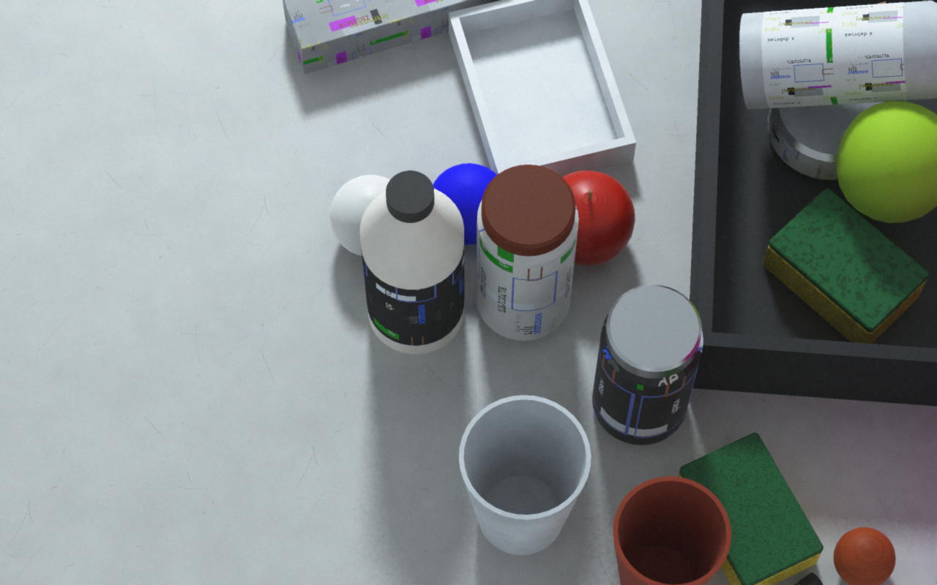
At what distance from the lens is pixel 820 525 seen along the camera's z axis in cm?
143.8

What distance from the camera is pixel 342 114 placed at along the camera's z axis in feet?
5.139

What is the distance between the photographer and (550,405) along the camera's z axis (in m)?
1.355

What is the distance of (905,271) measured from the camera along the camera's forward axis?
4.820 feet

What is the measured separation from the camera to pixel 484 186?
1.481 meters

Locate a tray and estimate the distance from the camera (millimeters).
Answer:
(541,85), 1573 millimeters

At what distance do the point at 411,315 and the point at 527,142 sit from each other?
192 mm

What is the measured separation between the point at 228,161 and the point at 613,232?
286 millimetres

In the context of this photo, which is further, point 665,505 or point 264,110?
point 264,110

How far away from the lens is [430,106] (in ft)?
5.148

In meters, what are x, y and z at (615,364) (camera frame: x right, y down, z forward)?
(0.092, 0.045, 1.363)

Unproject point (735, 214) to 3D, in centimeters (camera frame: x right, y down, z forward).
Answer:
(18.8, -5.5, 153.0)

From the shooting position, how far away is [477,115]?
1548 mm

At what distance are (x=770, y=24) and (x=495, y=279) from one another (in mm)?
261

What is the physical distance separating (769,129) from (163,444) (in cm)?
48.0

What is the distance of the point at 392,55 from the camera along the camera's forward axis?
158.7cm

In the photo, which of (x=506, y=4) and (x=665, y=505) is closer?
(x=665, y=505)

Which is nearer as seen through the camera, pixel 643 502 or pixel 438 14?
pixel 643 502
